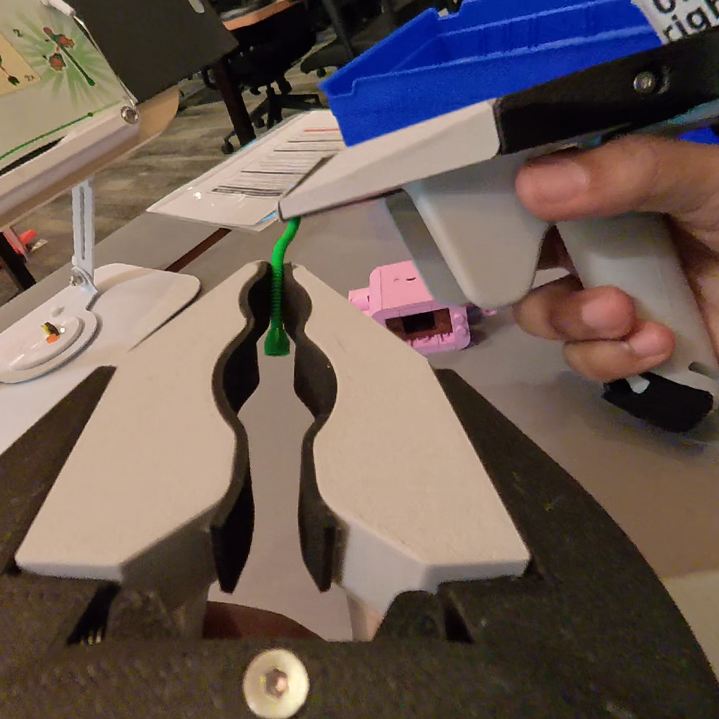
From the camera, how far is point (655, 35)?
295 mm

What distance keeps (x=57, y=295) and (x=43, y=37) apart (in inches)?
9.19

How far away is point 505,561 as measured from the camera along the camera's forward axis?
0.070m

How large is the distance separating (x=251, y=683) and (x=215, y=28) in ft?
1.506

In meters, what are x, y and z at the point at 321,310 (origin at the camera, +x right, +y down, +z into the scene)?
(-0.009, -0.011, 0.112)

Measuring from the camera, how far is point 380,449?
0.082 meters

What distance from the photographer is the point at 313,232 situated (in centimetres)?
44.0

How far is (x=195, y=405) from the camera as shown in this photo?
0.085 m

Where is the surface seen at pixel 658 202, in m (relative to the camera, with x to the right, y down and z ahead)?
(0.081, -0.045, 0.161)

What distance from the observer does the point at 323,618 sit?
20.2 cm

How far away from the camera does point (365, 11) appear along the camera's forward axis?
2418 mm

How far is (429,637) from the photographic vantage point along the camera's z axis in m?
0.061

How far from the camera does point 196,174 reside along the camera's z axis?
9.422ft

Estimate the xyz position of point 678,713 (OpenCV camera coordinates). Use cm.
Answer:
(3.0, 3.3, 6.0)
